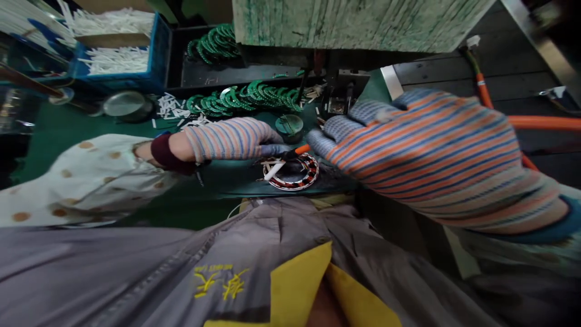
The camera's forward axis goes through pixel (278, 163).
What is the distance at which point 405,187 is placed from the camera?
0.090 meters

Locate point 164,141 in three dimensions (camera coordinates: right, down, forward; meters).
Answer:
(-0.113, -0.029, 0.143)

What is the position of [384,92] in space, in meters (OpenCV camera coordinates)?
(0.286, -0.254, 0.387)

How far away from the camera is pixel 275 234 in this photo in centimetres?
21.4

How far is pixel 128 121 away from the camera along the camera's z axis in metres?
0.394

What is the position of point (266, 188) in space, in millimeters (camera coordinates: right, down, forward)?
(-29, 81, 356)

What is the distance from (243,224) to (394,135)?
244 mm

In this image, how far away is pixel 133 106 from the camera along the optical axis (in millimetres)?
372

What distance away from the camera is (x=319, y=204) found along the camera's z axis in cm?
44.3

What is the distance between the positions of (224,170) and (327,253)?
0.301m

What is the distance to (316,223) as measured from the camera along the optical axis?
0.852ft

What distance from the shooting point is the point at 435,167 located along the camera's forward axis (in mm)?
79

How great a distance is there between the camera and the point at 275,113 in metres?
0.413

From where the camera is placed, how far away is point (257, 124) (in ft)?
0.597

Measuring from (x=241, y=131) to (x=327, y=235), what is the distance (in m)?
0.232
